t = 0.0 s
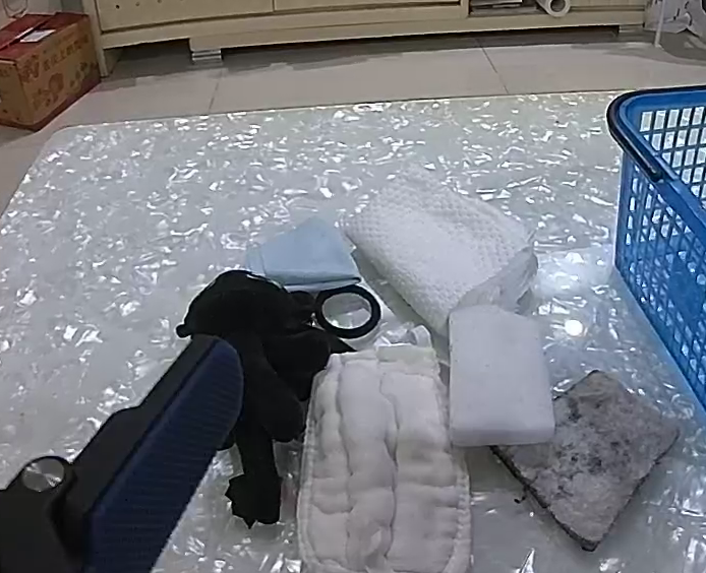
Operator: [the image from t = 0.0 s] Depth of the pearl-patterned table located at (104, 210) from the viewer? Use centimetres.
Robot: 53.6 centimeters.
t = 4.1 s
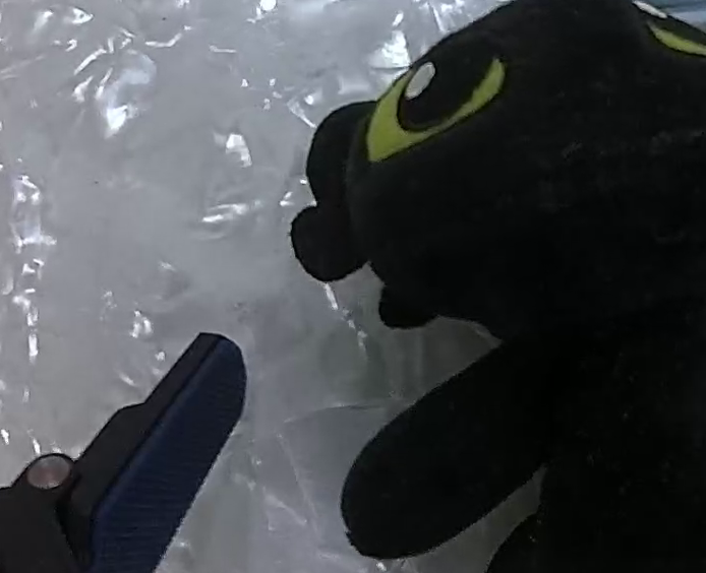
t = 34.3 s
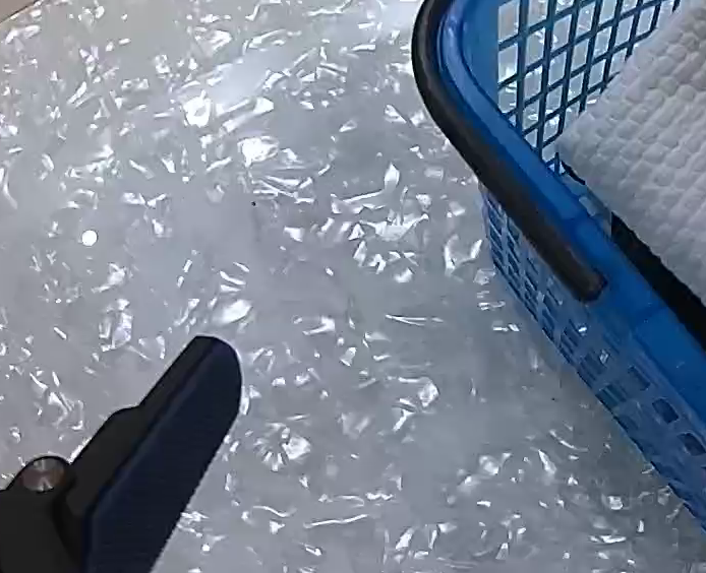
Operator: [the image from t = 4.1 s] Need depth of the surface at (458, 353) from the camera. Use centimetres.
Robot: 12.0 centimeters.
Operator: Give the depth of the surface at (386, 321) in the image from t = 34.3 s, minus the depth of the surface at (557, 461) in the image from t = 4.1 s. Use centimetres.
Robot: 17.9 centimeters.
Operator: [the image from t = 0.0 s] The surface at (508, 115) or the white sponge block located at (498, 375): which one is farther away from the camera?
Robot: The surface at (508, 115).
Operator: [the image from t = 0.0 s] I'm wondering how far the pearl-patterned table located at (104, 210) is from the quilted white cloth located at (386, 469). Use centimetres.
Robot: 36.0 centimeters.
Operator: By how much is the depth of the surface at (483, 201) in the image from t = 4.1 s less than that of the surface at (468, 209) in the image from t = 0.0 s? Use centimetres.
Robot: 36.9 centimeters.
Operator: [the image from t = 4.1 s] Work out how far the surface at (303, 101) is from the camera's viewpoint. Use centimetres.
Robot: 13.3 centimeters.
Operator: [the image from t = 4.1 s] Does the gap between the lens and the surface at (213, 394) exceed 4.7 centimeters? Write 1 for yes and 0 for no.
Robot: 1
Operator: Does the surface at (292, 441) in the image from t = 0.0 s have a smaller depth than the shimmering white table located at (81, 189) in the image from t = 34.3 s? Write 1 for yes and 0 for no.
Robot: 0
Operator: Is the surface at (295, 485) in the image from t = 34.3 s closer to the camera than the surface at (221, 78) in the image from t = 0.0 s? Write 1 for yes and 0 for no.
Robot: 1
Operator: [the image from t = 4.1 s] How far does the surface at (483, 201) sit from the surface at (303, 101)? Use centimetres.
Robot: 7.5 centimeters.
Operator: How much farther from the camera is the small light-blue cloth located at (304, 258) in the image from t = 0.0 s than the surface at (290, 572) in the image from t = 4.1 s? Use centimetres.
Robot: 33.7 centimeters.
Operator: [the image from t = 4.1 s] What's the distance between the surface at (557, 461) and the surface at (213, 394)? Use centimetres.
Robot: 6.0 centimeters.
